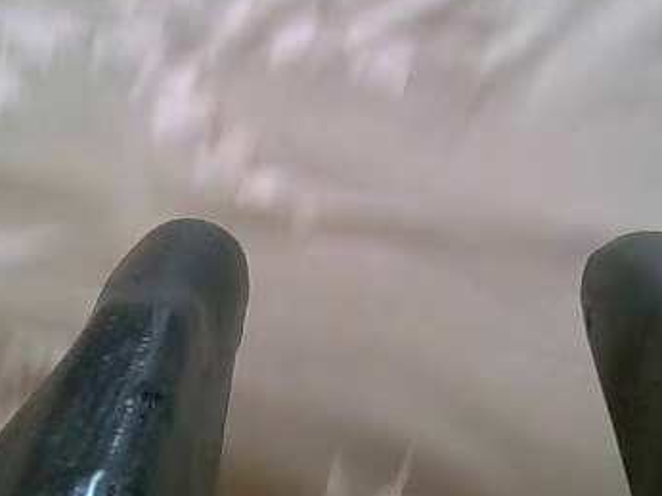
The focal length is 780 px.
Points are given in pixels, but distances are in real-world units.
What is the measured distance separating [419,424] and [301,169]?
0.116 metres

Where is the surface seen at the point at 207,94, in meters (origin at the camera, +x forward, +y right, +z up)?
(0.342, -0.055, 0.068)

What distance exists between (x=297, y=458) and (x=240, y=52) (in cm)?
18.0

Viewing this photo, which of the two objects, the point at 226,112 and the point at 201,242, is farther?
the point at 226,112

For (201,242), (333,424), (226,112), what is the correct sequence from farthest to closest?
(226,112) → (333,424) → (201,242)

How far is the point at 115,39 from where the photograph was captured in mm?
352

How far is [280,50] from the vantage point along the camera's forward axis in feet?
1.150

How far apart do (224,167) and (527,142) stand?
132 mm

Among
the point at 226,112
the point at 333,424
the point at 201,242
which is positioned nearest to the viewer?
the point at 201,242

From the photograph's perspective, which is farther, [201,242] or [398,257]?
[398,257]

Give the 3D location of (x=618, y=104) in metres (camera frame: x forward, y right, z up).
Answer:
(0.340, 0.130, 0.065)

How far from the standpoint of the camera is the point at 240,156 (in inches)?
13.03

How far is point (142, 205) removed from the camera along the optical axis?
0.323m

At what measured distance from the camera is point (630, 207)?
32.2 cm

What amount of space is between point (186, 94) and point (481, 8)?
14.4 centimetres

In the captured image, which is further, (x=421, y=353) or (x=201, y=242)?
(x=421, y=353)

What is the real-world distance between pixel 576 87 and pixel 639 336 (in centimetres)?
28.3

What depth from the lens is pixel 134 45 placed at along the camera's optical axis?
1.151ft

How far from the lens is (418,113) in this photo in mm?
339

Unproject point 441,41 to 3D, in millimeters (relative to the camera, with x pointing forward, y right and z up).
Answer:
(352, 51, 96)

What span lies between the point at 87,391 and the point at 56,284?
264mm

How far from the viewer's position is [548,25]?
0.356 metres

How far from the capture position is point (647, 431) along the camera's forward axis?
84 millimetres
